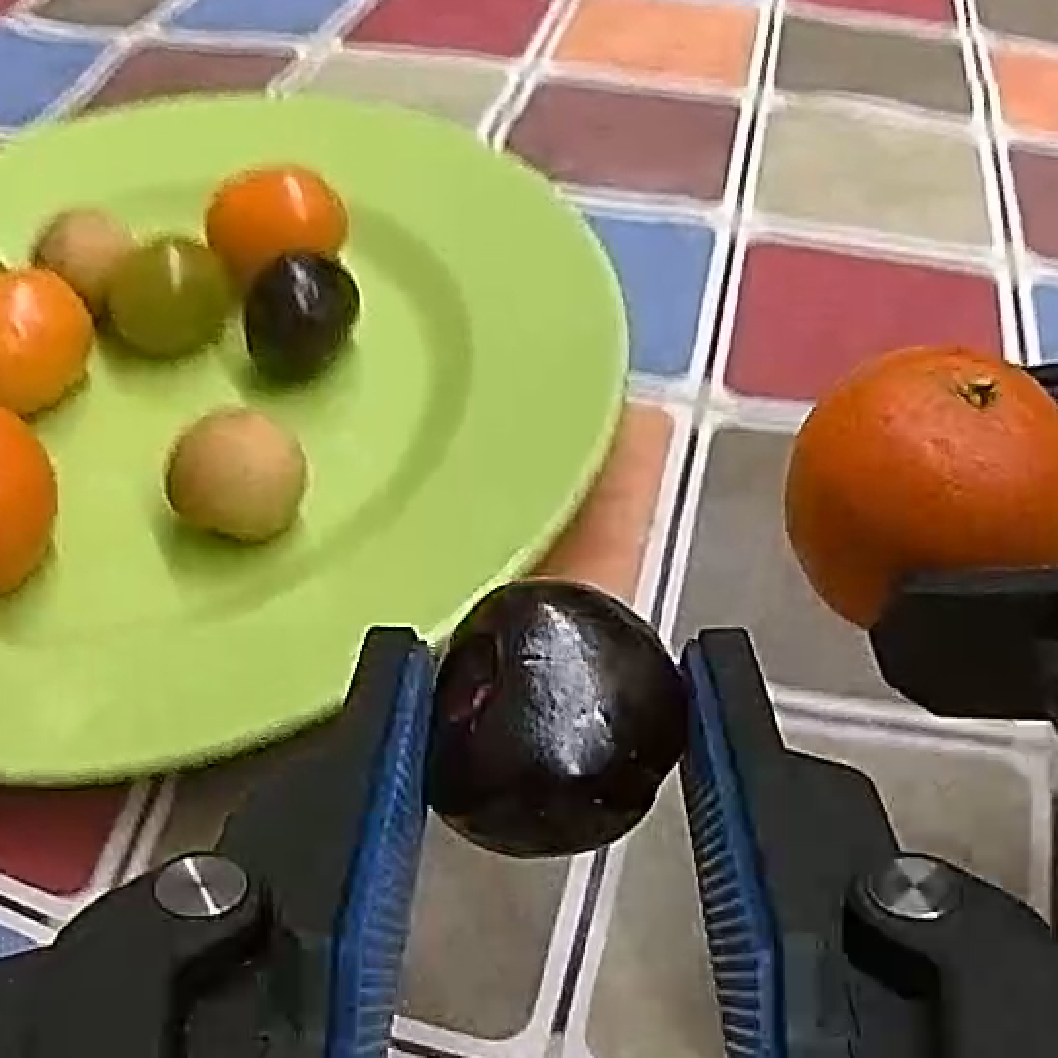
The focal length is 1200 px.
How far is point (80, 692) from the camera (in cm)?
19.1
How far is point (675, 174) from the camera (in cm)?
34.3
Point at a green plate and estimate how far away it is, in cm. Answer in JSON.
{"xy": [453, 460], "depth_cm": 23.8}
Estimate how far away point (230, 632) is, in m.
0.204
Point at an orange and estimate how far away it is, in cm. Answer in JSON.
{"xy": [940, 509], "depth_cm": 13.7}
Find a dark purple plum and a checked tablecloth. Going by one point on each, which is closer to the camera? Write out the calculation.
Dark purple plum: pixel (560, 717), depth ~ 11.2 cm
Checked tablecloth: pixel (959, 129), depth ~ 36.7 cm
Depths: 11.2 < 36.7
Closer to the camera: dark purple plum
